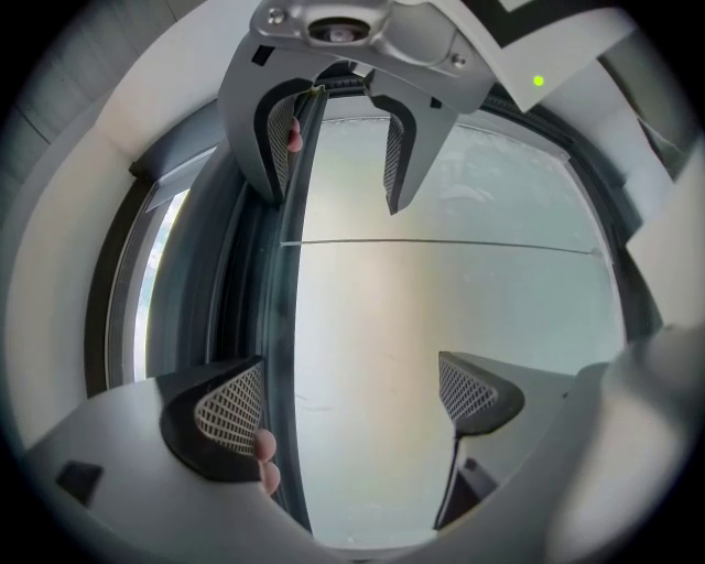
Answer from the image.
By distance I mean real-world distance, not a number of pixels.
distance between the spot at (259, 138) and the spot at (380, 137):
26.7 centimeters
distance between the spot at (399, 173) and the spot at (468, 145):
28.4 centimeters
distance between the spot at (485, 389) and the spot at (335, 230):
19.1 centimeters
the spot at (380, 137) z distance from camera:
23.7 centimeters
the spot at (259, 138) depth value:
6.4 centimeters
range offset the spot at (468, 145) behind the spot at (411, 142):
14.4 centimeters
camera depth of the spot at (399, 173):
10.0 centimeters
